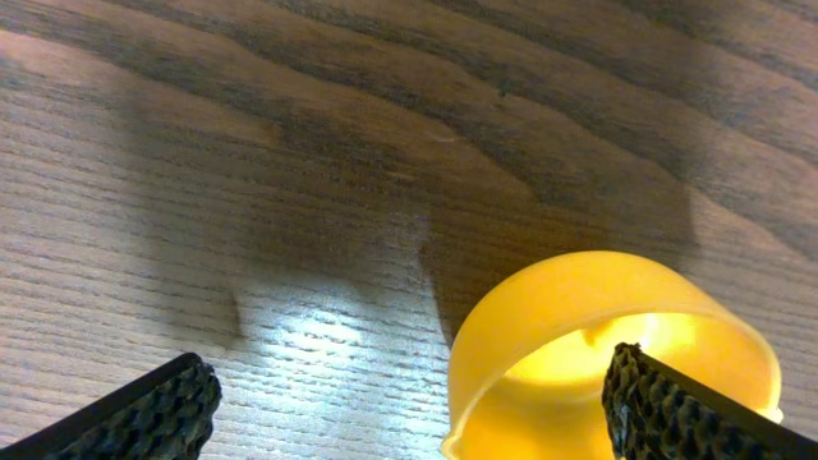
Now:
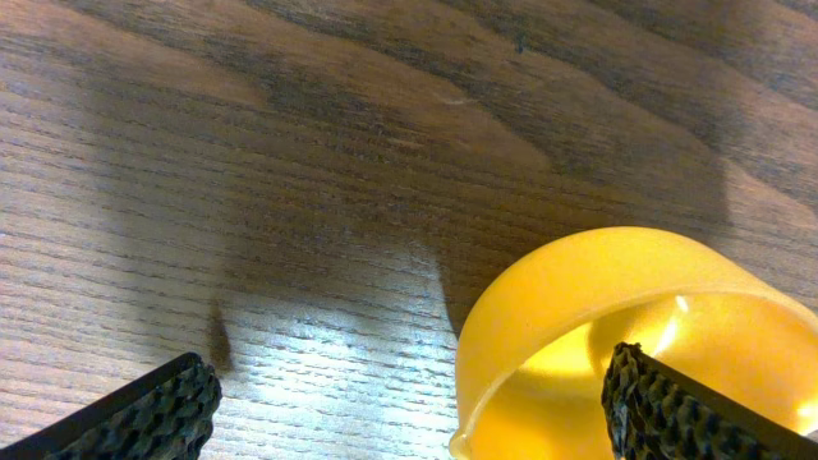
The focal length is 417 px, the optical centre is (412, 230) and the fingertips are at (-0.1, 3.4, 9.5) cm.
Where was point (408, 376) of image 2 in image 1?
[405, 385]
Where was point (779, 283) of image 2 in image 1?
[744, 298]
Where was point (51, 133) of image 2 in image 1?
[89, 169]
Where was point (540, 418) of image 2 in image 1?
[524, 424]
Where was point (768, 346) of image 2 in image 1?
[726, 363]
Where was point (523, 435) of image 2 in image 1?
[509, 439]
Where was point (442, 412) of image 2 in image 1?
[438, 418]
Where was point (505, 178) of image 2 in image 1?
[492, 206]
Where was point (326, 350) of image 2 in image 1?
[331, 361]
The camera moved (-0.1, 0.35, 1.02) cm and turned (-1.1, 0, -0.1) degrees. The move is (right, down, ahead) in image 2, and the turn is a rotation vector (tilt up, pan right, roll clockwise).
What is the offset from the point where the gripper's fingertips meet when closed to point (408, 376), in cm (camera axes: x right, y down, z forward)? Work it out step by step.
Same point in image 1: (405, 385)
Lens distortion: small
With the camera's turn undone = (405, 385) rotated by (1.1, 0, 0.1) degrees = (405, 376)
Shift in x = 405 - 408 = -3 px, too small to triangulate
Depth: about 10.5 cm
Right of the camera = (x - centre x) * depth / focal length = (408 - 412) * 10.5 / 417 = -0.1 cm
Down from the camera = (y - centre y) * depth / focal length = (376 - 230) * 10.5 / 417 = 3.7 cm
Offset = (right, down, depth) - fingertips = (-0.1, 3.7, 10.5) - (-0.1, 3.4, 9.5) = (0.0, 0.3, 1.0) cm
Would closing now pinch that exact spot? maybe
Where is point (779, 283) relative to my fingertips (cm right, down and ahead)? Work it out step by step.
Same point in image 1: (744, 298)
Lens distortion: small
With the camera's turn undone = (744, 298) rotated by (1.1, 0, 0.1) degrees = (743, 290)
Shift in x = 743 - 779 = -36 px
Pixels from centre = 743 - 412 = 331 px
Depth = (focal length * move right - pixels from centre * move ahead) / shift = (417 * (-0.1) - 331 * 1.02) / (-36) = (-41.7 - 337.62) / (-36) = -379.32 / (-36) = 10.5 cm
Right of the camera: about 9.4 cm
Down from the camera: about 1.4 cm
Offset = (right, down, depth) - fingertips = (9.4, 1.4, 10.5) - (-0.1, 3.4, 9.5) = (9.5, -2.0, 1.0) cm
Would closing now pinch that exact spot? no
